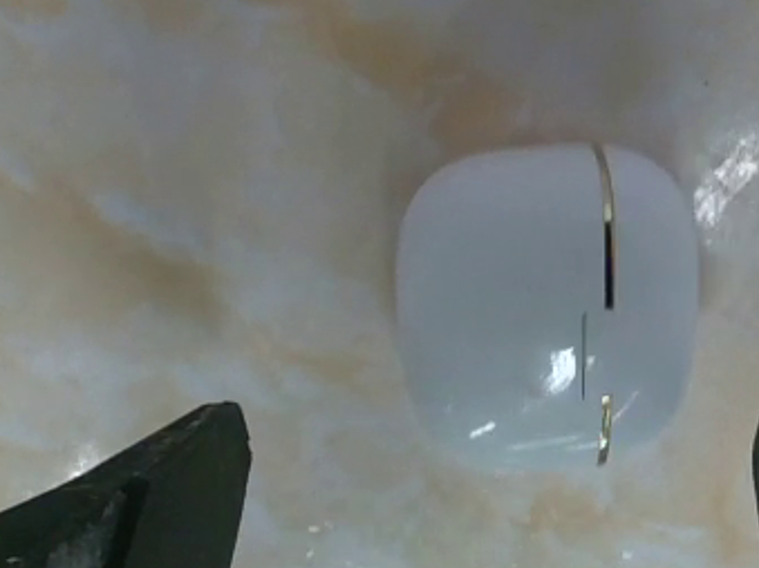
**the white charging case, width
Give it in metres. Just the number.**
0.044

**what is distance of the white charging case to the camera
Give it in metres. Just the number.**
0.134

